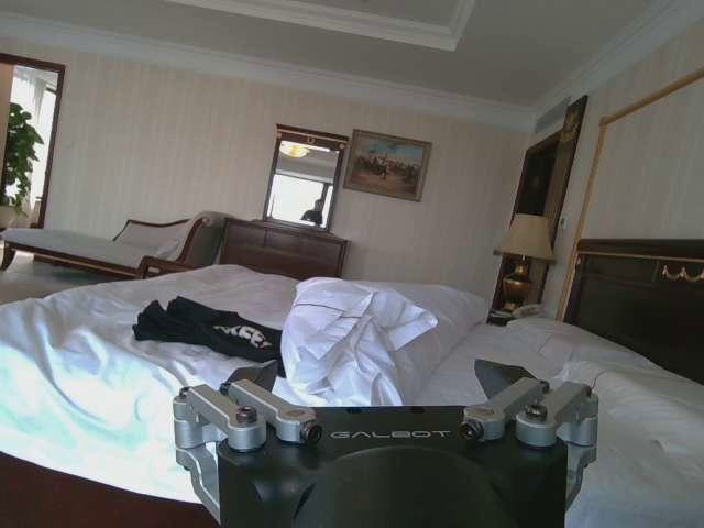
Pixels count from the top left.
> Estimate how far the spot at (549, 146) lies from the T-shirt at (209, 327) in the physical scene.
It's about 11.1 feet.
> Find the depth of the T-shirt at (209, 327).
Roughly 3.5 feet.
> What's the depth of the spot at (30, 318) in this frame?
That's 3.1 feet.
